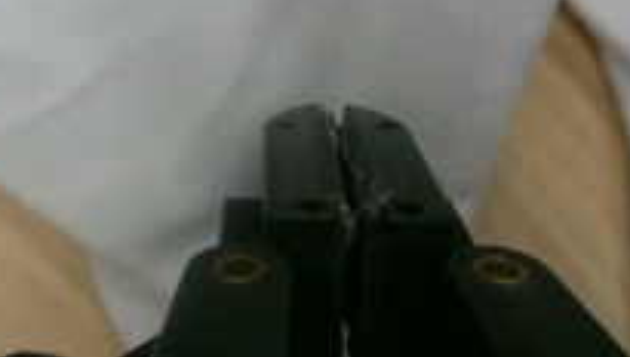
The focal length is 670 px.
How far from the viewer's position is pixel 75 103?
0.314 ft

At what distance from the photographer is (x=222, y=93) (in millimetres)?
102

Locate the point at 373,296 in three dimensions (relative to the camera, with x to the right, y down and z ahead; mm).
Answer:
(7, 14, 79)

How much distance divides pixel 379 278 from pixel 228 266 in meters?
0.018

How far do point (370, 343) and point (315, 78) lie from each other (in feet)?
0.145

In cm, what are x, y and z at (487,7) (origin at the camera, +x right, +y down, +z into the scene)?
(3.0, -3.0, 11.9)

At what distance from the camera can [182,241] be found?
9.4 cm

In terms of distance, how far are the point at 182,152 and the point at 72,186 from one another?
0.054ft

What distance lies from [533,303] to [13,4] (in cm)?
8.4

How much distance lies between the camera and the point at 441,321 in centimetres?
7.7

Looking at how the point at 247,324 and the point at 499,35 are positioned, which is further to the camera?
the point at 499,35

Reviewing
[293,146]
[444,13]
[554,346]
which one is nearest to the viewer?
[554,346]

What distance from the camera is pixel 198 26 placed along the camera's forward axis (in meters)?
0.106

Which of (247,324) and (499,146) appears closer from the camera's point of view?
(247,324)

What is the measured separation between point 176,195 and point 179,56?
22 mm

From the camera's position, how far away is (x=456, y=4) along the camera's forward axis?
11.7cm

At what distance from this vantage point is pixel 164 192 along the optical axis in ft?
0.313

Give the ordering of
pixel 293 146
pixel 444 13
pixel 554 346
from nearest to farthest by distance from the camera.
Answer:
pixel 554 346, pixel 293 146, pixel 444 13

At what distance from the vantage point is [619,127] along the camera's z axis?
0.437 feet

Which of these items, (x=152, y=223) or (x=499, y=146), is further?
(x=499, y=146)

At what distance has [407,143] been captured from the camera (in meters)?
0.093

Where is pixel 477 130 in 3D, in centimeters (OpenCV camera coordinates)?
(2.7, -0.8, 11.2)
